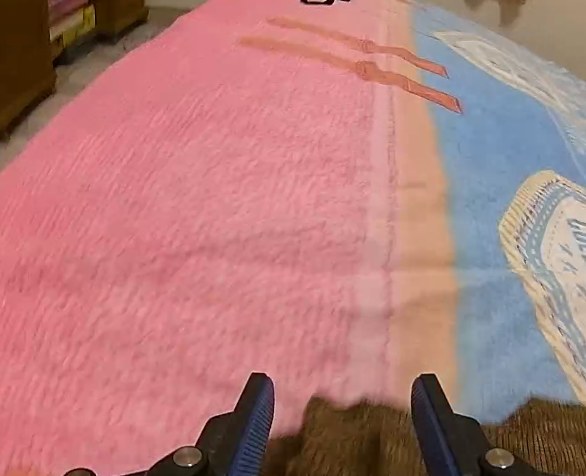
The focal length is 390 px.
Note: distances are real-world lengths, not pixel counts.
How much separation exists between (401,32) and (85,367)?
2.204ft

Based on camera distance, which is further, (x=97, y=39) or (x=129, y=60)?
(x=97, y=39)

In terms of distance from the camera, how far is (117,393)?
0.149 meters

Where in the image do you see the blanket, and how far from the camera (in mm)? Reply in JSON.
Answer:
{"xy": [150, 229], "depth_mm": 209}

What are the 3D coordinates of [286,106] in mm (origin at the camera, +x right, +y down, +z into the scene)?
(-8, -114, 319)

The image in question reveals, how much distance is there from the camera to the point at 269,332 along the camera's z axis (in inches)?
7.19

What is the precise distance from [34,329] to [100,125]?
0.171 meters

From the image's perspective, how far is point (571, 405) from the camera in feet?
0.615

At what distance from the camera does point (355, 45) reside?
0.471 metres

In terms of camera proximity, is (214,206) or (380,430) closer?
(380,430)

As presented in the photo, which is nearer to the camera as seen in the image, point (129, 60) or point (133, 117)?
point (133, 117)

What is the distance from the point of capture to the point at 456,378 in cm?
18.8

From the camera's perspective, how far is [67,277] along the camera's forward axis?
180 millimetres

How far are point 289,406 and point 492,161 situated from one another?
32.2 cm

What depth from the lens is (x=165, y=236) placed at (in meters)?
0.207

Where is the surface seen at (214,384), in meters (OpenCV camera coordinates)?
(-0.036, 0.064, 0.161)

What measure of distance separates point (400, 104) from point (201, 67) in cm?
20.5

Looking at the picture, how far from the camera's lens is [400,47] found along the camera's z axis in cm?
52.7
